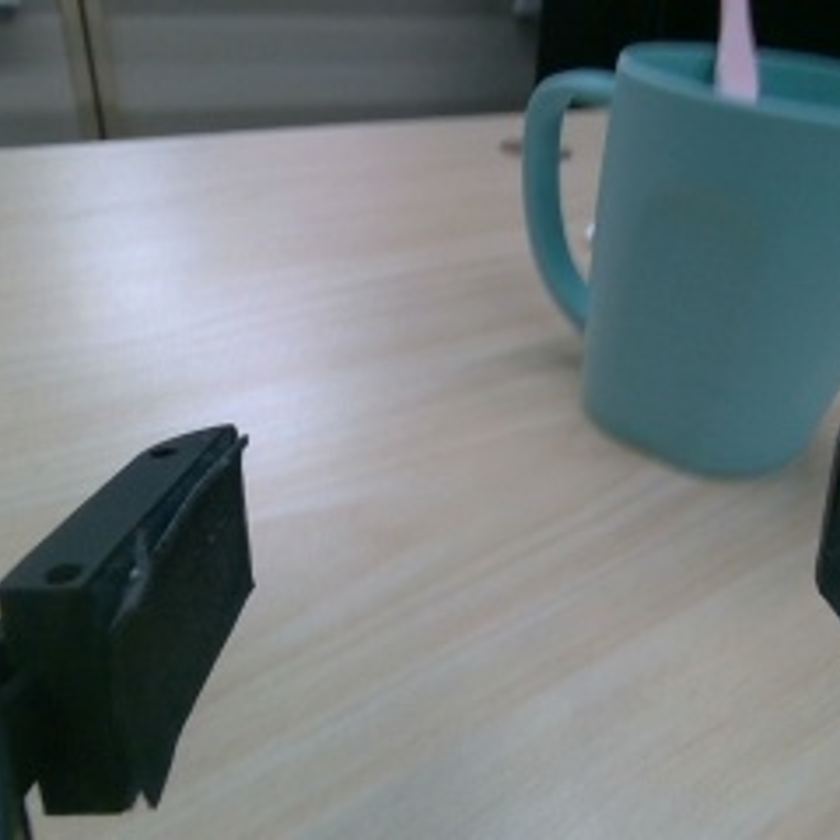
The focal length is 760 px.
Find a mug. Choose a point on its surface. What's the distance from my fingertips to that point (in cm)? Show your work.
Where the fingertips would meet: pixel (524, 471), depth ≈ 11.4 cm
Mug: pixel (747, 246), depth ≈ 17.4 cm
Forward = object depth − fingertip depth = 17.4 − 11.4 = 6.0 cm
Right of the fingertips ≈ 5.6 cm
Down from the fingertips ≈ -4.7 cm
Distance = √(forward² + right² + down²) = √(6.0² + 5.6² + (-4.7)²) = 9.5 cm
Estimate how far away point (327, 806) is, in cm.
13.0
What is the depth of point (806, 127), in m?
0.15
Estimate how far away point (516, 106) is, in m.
1.81
